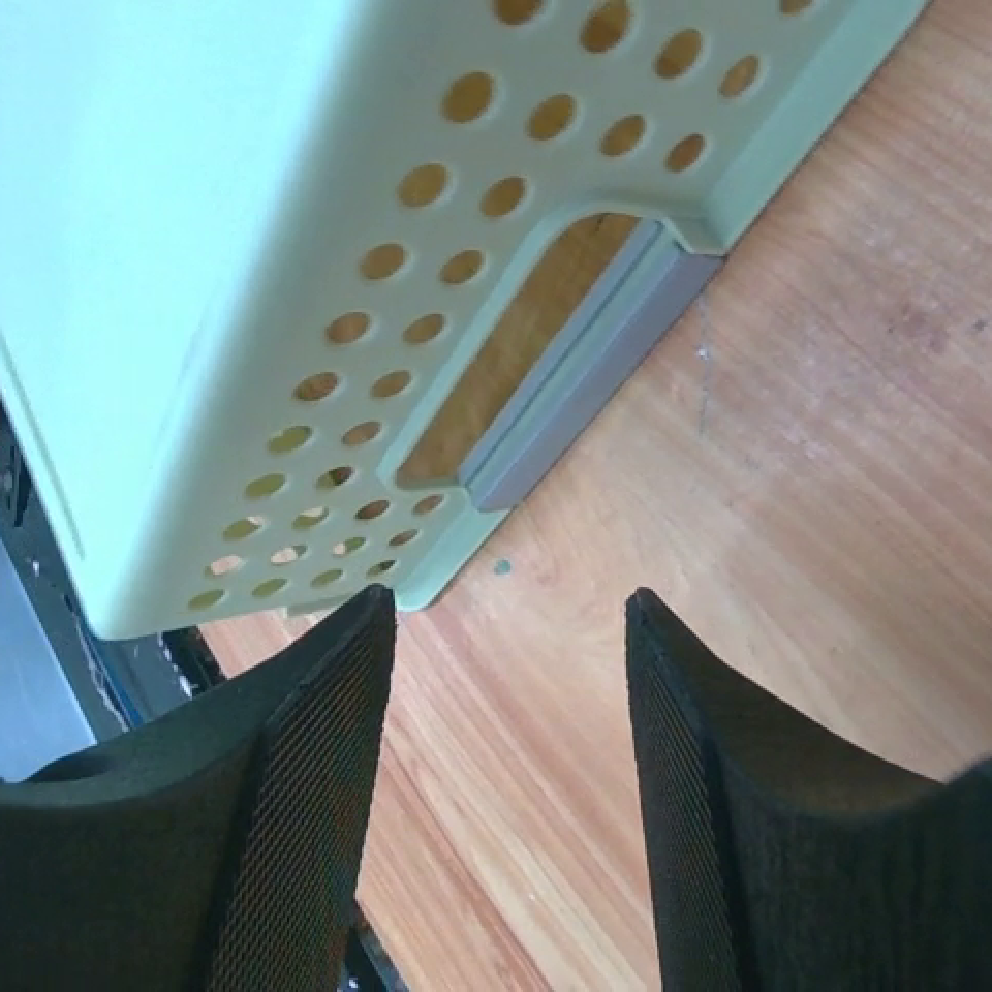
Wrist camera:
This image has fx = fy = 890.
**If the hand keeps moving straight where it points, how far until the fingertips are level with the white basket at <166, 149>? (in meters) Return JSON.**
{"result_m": 0.048}

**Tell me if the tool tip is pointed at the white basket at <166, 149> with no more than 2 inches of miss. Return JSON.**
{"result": false}

